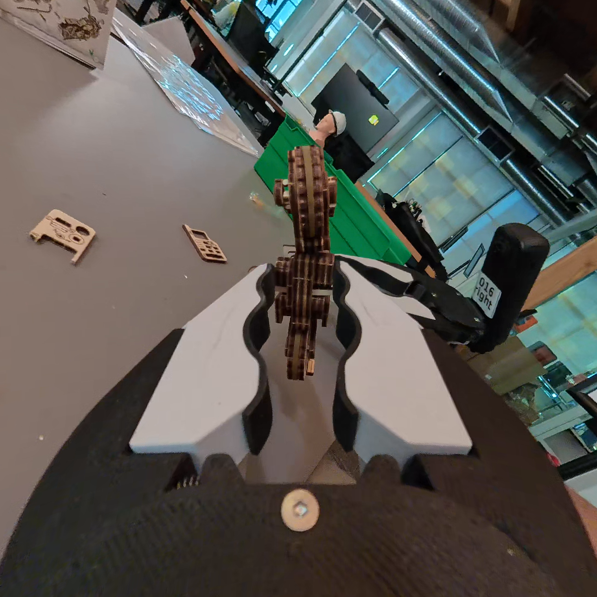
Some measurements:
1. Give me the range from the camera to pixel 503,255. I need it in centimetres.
26.3 centimetres
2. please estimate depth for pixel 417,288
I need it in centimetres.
30.7 centimetres
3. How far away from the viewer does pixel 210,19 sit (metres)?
3.509 metres
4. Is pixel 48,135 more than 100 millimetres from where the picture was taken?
Yes
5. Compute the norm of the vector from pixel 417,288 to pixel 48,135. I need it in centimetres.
31.5 centimetres
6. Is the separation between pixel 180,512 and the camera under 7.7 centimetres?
Yes
